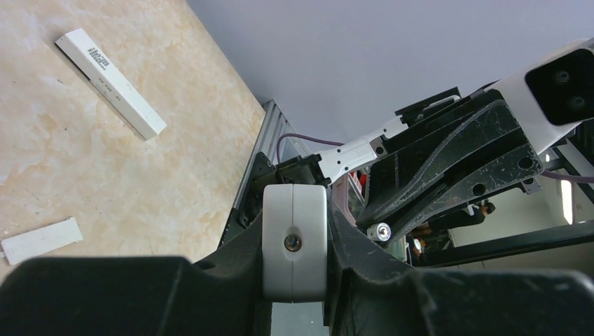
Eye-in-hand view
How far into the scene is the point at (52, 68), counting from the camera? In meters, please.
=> 0.345
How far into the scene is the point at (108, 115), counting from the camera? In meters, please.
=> 0.390
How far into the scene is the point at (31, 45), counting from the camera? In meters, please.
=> 0.334
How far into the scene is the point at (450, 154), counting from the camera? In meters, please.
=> 0.191
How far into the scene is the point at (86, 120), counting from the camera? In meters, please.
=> 0.361
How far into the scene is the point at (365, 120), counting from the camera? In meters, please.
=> 0.853
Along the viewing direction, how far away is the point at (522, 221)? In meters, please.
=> 3.776
